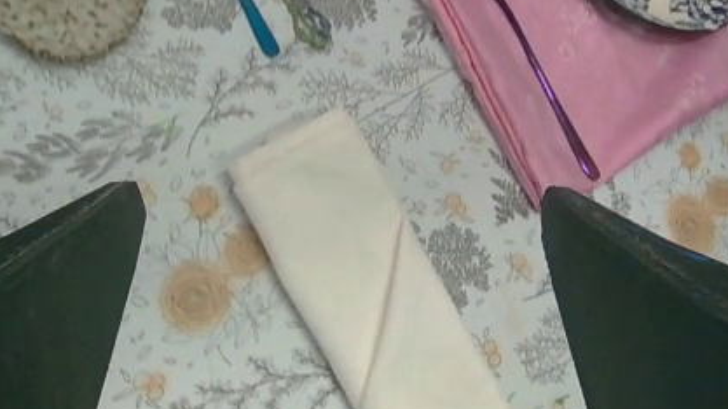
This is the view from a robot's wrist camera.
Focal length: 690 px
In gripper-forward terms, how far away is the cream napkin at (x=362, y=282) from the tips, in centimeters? 10.5 cm
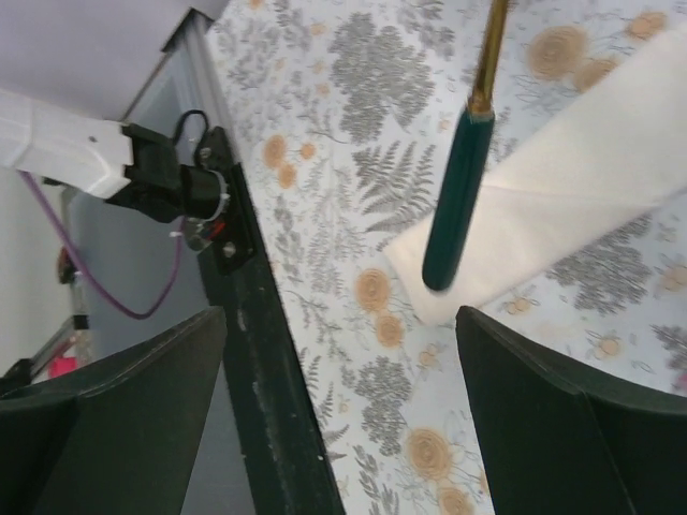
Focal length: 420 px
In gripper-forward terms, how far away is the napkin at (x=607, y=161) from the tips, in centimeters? 15.2 cm
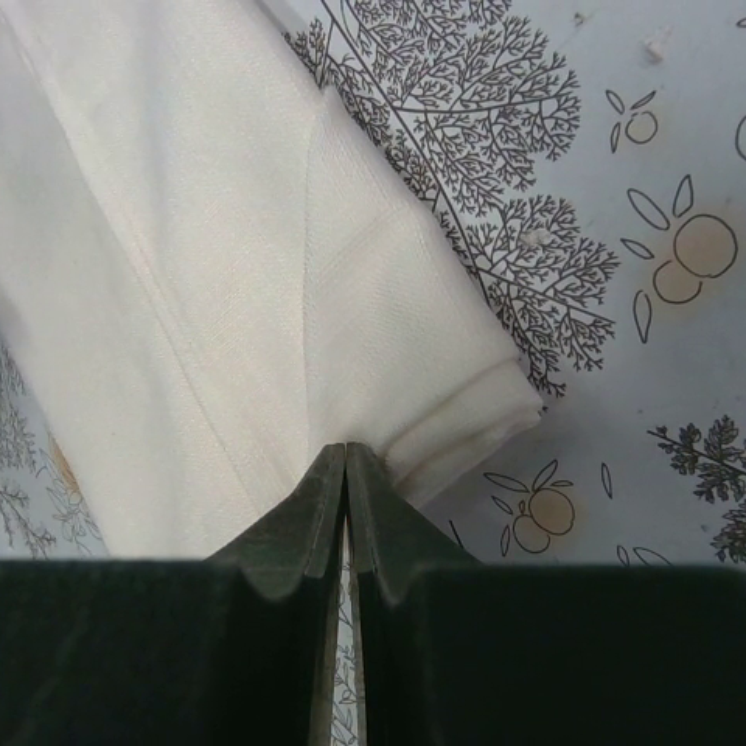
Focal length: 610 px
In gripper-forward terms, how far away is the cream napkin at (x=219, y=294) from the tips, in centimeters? 4.4 cm
